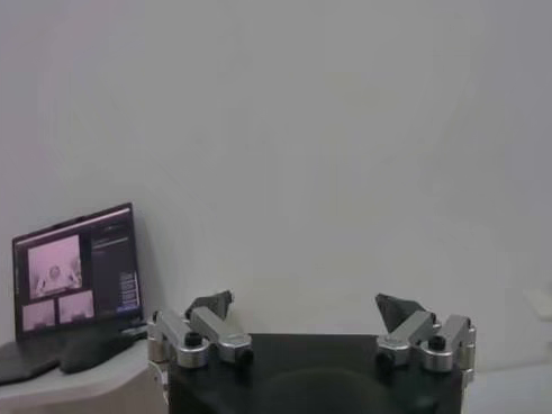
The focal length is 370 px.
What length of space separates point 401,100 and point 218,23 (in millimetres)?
446

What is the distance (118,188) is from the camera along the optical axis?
0.90 meters

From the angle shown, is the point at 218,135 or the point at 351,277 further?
the point at 218,135

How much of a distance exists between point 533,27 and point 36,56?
3.785 ft

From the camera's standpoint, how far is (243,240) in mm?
789

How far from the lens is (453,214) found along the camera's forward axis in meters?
0.66

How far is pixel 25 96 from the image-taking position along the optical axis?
100.9 centimetres

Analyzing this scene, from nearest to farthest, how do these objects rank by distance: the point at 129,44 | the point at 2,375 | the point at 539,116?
1. the point at 2,375
2. the point at 539,116
3. the point at 129,44

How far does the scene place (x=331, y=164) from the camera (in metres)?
0.73

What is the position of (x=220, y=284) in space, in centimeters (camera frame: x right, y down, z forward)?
(-11.8, 16.6, 80.1)

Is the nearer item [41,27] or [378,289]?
[378,289]

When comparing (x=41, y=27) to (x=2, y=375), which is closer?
(x=2, y=375)

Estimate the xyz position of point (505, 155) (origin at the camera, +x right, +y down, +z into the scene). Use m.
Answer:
(0.404, -0.090, 0.632)

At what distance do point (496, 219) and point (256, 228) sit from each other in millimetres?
453

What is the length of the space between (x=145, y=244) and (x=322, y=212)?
0.42 meters

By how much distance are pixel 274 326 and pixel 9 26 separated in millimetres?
1073

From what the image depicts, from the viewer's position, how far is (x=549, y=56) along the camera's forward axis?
616mm

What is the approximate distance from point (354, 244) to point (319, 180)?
144 millimetres

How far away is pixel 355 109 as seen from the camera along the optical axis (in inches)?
28.47

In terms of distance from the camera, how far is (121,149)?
0.90m

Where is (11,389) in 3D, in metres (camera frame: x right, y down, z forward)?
(-0.358, 0.248, 0.511)

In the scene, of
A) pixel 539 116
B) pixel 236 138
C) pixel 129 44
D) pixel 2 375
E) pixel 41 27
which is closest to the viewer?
pixel 2 375

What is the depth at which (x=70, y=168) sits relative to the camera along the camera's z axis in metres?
0.95
